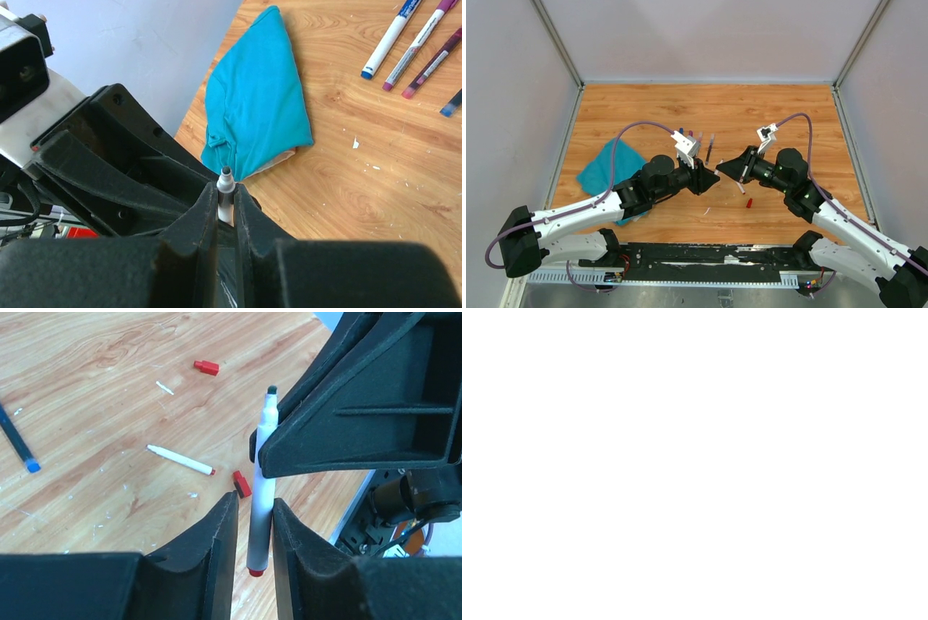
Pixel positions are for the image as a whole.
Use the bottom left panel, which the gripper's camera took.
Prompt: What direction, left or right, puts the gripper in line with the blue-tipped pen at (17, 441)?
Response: For the blue-tipped pen at (17, 441), it's left.

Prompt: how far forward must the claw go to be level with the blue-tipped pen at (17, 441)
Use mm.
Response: 113 mm ahead.

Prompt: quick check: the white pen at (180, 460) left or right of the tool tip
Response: Left, no doubt.

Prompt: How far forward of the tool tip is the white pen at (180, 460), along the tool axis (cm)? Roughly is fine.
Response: Looks like 15 cm.

